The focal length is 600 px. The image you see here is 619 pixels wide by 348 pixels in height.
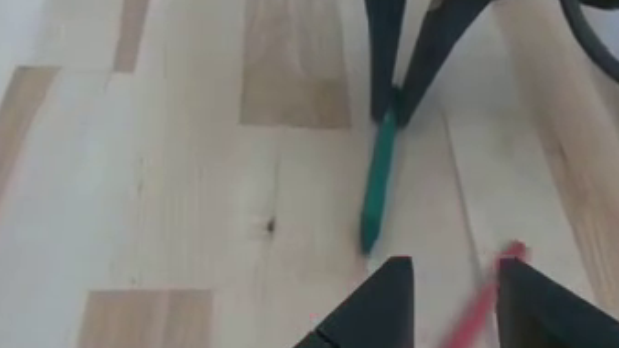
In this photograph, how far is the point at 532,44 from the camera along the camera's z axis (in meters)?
0.307

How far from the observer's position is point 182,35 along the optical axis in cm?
28.0

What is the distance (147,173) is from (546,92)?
0.190 metres

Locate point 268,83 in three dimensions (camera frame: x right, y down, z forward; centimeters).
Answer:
(-1.7, -4.0, 26.6)

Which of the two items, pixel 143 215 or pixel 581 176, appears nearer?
pixel 143 215

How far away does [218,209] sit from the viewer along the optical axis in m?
0.222

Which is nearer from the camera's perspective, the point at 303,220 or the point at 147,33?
the point at 303,220

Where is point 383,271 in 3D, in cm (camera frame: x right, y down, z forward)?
(1.2, 1.6, 9.7)

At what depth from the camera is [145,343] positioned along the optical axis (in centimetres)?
19.0

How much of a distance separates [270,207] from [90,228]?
60 millimetres

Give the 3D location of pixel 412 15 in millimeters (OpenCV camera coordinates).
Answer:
(56, -85, 313)

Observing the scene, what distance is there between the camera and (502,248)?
0.731 feet

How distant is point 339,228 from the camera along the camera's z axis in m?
0.222

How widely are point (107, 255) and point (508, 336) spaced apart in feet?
0.496

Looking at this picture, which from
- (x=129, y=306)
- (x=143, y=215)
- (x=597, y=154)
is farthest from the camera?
(x=597, y=154)

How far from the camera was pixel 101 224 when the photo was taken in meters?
0.214

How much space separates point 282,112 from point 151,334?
0.348 feet

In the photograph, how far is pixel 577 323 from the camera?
0.238 ft

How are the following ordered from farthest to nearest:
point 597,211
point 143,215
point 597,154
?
point 597,154 > point 597,211 > point 143,215

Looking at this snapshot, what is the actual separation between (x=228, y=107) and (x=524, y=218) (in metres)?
0.131

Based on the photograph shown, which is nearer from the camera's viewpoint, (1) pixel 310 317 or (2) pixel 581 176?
(1) pixel 310 317

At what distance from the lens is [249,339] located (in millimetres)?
192

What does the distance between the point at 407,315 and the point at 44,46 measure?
0.763 ft
